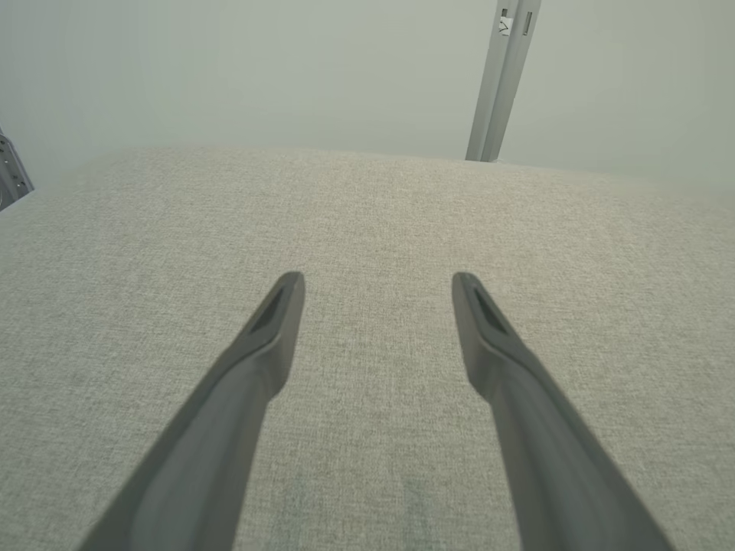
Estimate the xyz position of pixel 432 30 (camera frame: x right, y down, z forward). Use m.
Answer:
(0.112, -0.413, 0.604)

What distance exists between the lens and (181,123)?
72.3cm

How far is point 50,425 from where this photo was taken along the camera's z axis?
0.169 meters

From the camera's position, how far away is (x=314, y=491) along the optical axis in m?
0.157

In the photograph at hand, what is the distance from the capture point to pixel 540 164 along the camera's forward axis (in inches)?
29.78

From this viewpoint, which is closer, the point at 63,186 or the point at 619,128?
the point at 63,186

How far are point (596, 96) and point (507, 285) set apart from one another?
24.85 inches

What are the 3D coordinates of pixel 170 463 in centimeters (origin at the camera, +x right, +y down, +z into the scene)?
(-3.1, 3.0, 5.9)

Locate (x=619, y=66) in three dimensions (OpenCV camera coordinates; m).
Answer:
(0.449, -0.370, 0.628)

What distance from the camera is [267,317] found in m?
0.092

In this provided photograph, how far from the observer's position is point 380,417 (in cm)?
17.9

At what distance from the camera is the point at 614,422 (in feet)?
0.592

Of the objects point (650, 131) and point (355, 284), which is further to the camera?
point (650, 131)

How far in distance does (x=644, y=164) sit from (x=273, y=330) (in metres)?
0.912

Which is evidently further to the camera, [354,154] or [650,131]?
[650,131]

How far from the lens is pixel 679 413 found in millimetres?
184

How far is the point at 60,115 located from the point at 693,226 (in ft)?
3.406

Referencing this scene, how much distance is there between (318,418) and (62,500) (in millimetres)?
109

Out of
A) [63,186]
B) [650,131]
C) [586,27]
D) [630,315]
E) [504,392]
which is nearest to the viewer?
[504,392]

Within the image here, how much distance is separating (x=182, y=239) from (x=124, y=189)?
0.118 metres

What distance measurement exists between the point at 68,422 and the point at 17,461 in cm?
2.3

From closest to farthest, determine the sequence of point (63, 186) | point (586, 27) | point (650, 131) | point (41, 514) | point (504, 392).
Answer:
point (504, 392) < point (41, 514) < point (63, 186) < point (586, 27) < point (650, 131)

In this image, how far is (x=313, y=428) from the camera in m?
0.175
